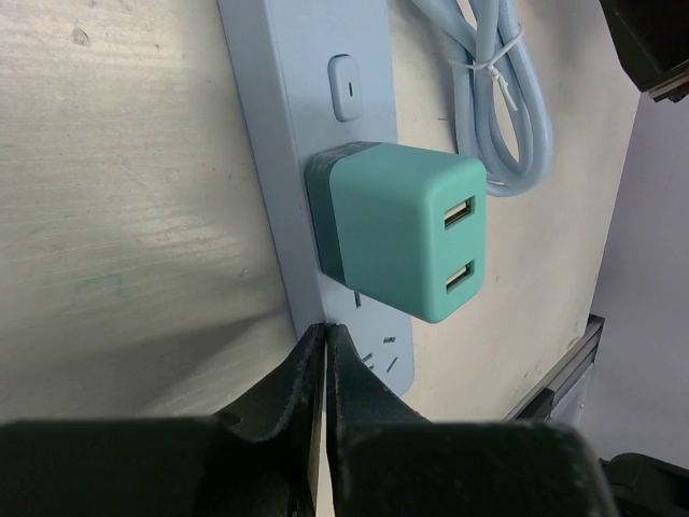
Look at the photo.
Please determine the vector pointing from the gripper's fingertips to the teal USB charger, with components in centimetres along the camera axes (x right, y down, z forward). 2.1, -3.2, -4.8
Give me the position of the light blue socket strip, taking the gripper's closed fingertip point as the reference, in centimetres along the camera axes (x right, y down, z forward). -1.1, -6.4, -3.3
